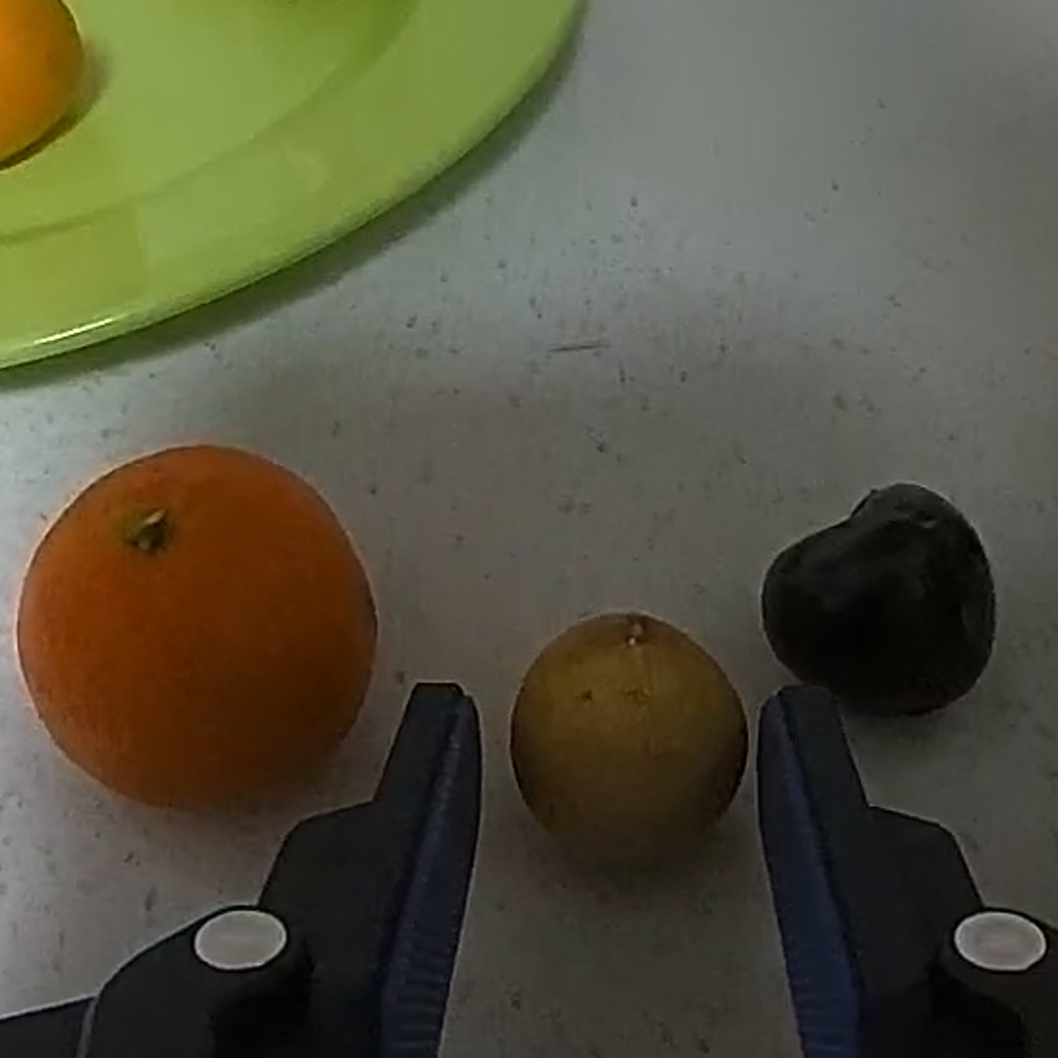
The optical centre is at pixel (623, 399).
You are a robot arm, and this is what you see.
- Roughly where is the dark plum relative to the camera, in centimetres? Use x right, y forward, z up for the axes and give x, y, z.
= (2.9, 12.8, -2.0)
